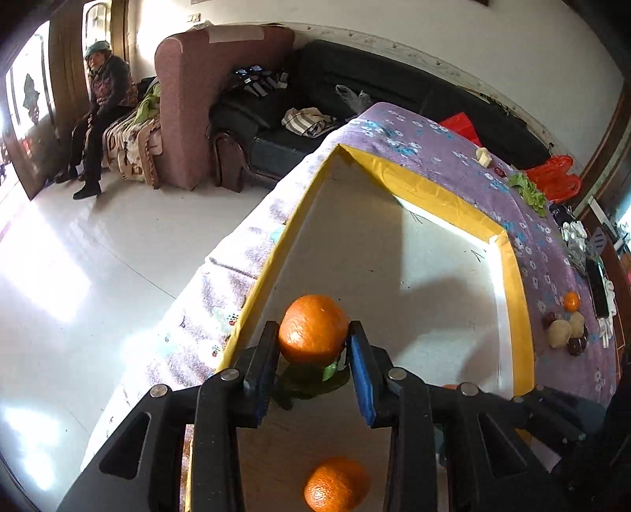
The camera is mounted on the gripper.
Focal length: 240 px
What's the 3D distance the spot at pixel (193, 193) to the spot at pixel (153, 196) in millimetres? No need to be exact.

278 mm

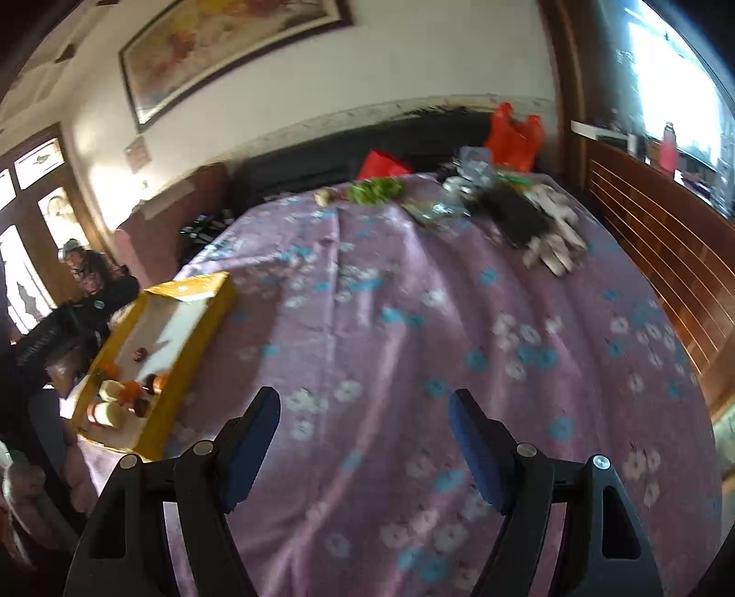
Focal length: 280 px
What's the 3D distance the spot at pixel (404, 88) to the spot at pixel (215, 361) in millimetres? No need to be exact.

1743 mm

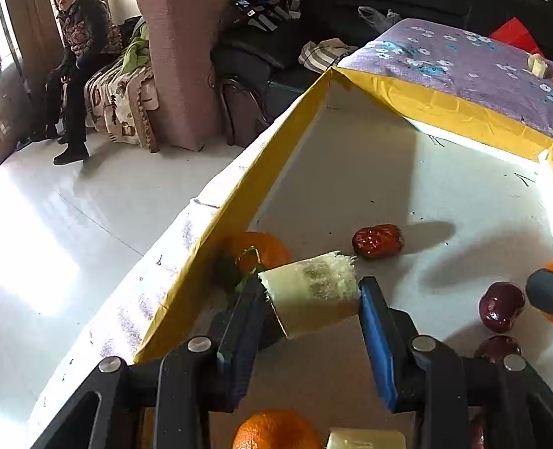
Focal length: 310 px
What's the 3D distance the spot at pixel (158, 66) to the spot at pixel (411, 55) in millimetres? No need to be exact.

1089 mm

